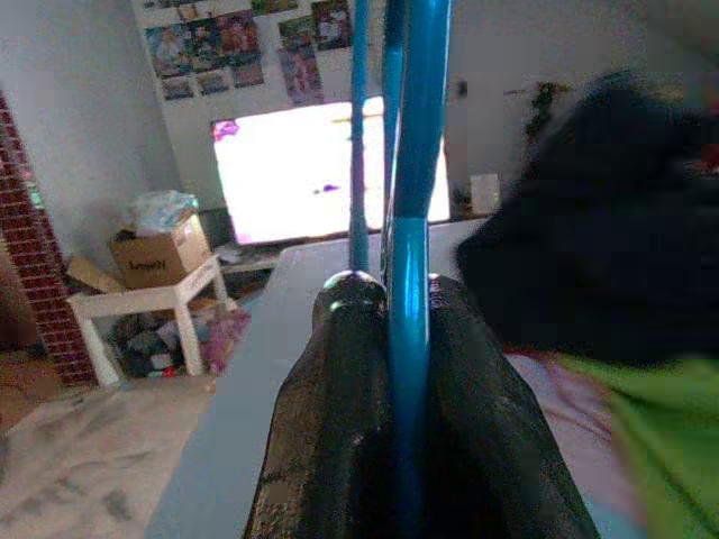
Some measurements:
- Looking at this photo, what's the depth of pixel (x=411, y=345)?
- Roughly 65 mm.
- How far is pixel (x=422, y=34) from me, looking through this camera?
- Roughly 64 mm.
- With pixel (x=260, y=508) as zero, what's the depth of pixel (x=434, y=292)?
- Roughly 29 mm.
- How far does pixel (x=422, y=34) sit from pixel (x=525, y=454)?
- Roughly 57 mm.
